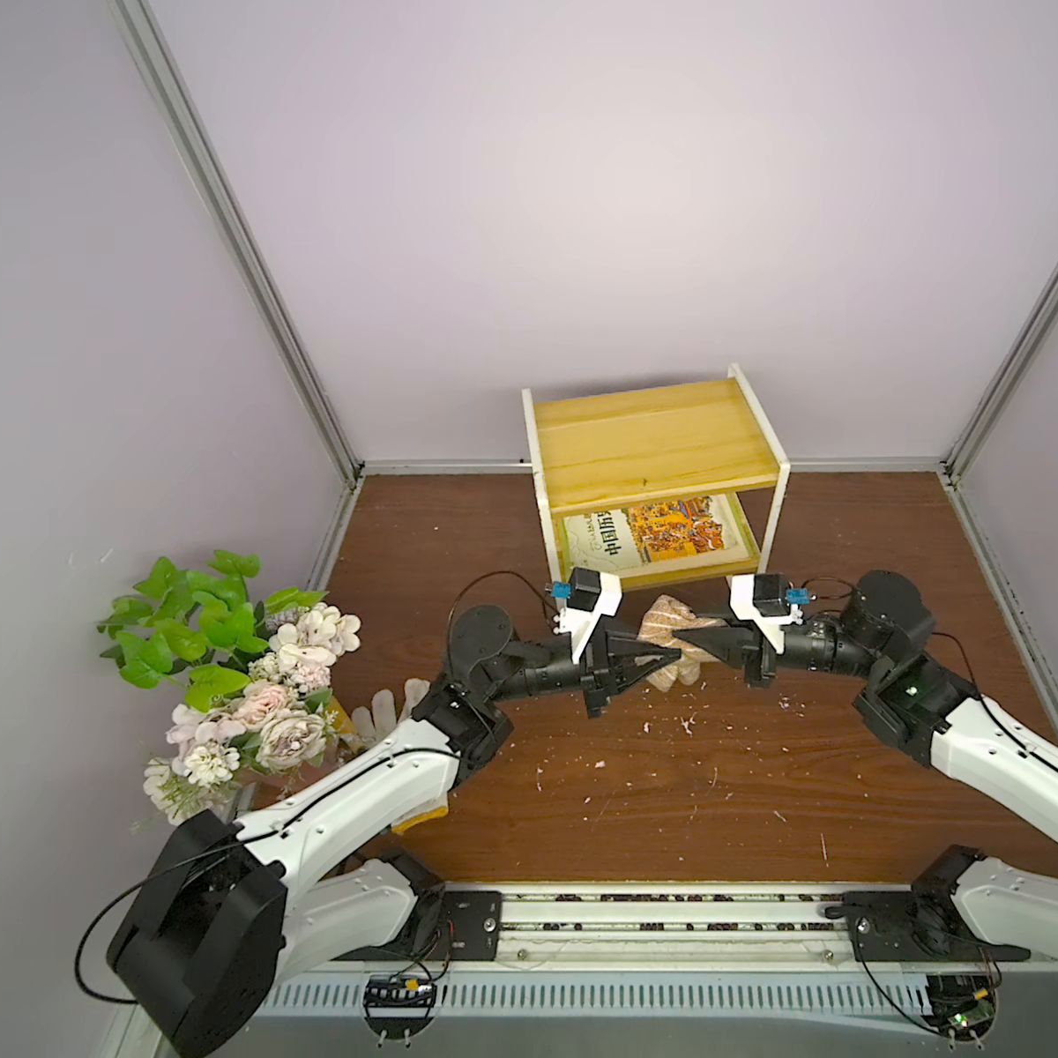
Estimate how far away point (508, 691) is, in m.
0.636
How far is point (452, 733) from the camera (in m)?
0.592
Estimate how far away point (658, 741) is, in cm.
89.5
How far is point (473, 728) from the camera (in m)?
0.604
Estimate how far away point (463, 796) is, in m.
0.853
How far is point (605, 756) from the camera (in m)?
0.890
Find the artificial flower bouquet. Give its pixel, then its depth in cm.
(257, 657), 66.1 cm
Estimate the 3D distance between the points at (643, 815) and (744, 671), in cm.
32.6
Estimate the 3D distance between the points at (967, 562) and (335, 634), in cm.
104.2
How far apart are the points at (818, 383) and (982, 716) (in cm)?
70.6
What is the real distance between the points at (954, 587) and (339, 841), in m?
1.000
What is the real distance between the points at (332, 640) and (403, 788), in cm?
22.3
